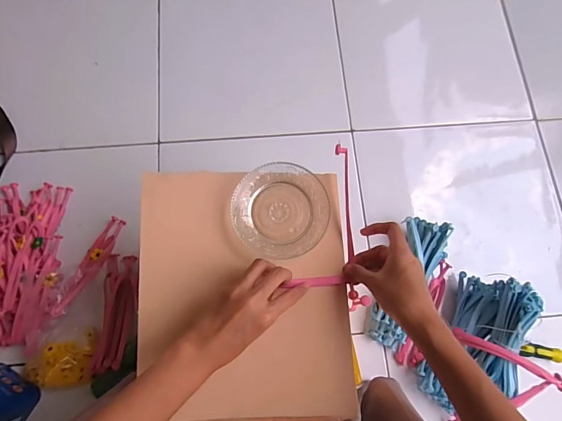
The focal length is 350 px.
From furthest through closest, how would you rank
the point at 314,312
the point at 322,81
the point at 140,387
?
the point at 322,81 > the point at 314,312 > the point at 140,387

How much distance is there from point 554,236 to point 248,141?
62.6 cm

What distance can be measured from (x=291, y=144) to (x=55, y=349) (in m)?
0.559

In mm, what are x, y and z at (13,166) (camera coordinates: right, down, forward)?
(-512, -84, 671)

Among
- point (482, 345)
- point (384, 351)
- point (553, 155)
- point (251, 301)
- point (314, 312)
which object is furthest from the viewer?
point (553, 155)

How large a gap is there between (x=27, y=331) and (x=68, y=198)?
9.40 inches

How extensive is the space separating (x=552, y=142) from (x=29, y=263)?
2.019 m

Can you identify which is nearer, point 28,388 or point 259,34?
point 28,388

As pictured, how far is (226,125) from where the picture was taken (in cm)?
73.3

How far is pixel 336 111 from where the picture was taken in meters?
0.734

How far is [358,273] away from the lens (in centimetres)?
39.1

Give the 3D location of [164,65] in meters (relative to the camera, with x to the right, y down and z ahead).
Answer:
(-0.248, -0.308, 0.743)

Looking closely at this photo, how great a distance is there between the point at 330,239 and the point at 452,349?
17.3 centimetres

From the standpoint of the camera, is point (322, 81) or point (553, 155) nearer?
point (322, 81)

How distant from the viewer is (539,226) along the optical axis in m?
0.676

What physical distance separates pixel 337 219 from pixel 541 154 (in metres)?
0.526

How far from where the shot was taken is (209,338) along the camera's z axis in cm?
33.0

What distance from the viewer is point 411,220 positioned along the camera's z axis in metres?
0.634

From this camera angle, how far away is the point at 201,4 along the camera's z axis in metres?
0.797

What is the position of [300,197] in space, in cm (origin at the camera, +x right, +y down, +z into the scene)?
(2.4, -1.6, 42.8)

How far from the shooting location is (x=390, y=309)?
13.22 inches

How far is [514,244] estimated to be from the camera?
26.48 inches

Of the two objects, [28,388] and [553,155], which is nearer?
[28,388]
